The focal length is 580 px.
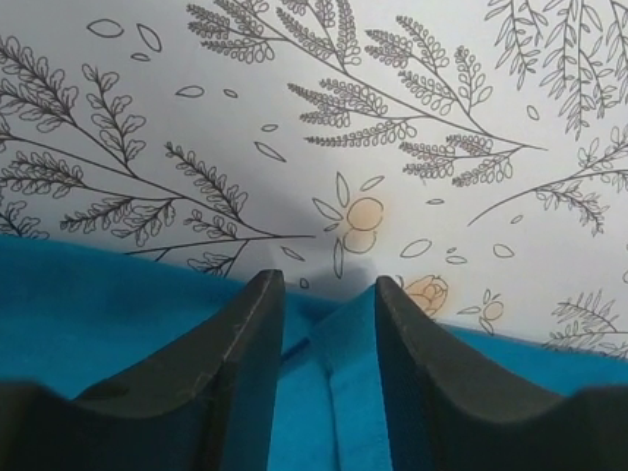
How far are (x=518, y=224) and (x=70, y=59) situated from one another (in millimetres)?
130

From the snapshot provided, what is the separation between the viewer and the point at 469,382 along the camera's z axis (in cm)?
7.8

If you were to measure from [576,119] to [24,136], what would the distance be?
0.467 feet

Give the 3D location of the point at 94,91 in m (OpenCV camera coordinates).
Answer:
(-0.047, -0.031, 0.122)

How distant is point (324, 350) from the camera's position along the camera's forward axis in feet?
0.54

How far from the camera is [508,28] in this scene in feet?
0.46

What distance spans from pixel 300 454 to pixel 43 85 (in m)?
0.13

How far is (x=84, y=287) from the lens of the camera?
0.454 feet

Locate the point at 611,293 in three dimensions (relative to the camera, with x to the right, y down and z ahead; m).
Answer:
(0.106, 0.021, 0.202)

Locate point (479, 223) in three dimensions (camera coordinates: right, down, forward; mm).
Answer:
(49, -4, 169)

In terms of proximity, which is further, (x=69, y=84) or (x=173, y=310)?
(x=173, y=310)

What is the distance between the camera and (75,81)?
4.74 inches

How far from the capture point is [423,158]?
0.15 meters

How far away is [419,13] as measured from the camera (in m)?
0.13

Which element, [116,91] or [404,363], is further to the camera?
[116,91]

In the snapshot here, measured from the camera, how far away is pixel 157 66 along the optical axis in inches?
4.86

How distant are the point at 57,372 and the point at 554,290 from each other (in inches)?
6.05

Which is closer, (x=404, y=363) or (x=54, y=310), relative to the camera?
(x=404, y=363)

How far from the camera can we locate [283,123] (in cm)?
13.7

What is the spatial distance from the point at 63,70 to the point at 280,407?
0.11 m

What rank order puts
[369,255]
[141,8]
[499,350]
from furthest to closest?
[499,350] → [369,255] → [141,8]

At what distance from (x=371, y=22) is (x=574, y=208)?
0.301ft

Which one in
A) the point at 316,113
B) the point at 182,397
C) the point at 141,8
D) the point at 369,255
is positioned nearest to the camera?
the point at 182,397
